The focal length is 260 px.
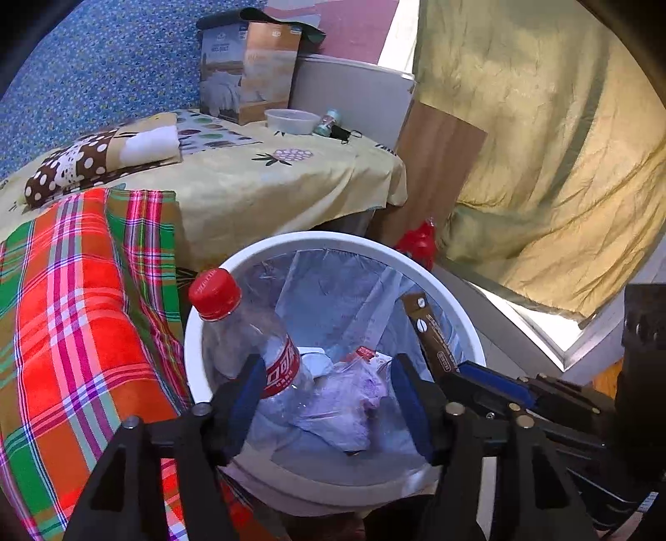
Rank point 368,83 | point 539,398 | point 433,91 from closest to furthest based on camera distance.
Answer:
point 539,398 < point 433,91 < point 368,83

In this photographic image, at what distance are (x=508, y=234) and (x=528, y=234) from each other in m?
0.08

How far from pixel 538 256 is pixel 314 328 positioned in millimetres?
941

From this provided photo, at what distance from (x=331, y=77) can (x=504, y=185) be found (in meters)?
0.85

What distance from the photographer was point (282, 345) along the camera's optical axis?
0.551ft

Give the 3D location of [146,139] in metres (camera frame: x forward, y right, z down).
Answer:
(0.416, -0.443, -0.370)

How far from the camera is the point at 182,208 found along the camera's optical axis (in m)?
0.40

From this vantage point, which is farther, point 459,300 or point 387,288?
point 459,300

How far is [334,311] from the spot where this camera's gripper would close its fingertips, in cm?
17.9

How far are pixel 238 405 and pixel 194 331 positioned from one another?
0.308ft

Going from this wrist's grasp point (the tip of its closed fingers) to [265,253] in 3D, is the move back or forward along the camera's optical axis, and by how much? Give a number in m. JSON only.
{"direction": "forward", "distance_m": 0.098}

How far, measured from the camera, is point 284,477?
0.11 metres

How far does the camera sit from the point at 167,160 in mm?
487

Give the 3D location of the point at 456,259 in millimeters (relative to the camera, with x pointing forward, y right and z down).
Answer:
(919, 498, -128)

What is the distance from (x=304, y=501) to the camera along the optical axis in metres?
0.10

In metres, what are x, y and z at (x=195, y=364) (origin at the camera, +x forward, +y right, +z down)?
(0.137, -0.083, 0.044)

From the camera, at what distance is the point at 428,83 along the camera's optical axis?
0.67 meters

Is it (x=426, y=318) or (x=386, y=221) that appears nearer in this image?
(x=426, y=318)

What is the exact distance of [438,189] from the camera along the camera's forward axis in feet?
2.72

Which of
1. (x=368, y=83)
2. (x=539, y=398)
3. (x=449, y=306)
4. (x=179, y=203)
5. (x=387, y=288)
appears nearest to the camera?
(x=539, y=398)

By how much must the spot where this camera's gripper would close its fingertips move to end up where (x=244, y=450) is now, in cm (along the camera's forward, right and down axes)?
(-1.9, -4.5, 4.9)

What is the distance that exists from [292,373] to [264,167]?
21.04 inches

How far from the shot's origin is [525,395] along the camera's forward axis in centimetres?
11.0

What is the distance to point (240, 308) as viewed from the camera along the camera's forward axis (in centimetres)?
15.1

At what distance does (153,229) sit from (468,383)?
438 mm

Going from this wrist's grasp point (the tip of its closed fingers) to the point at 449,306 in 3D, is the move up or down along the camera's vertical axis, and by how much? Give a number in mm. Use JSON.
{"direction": "up", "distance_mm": 21}
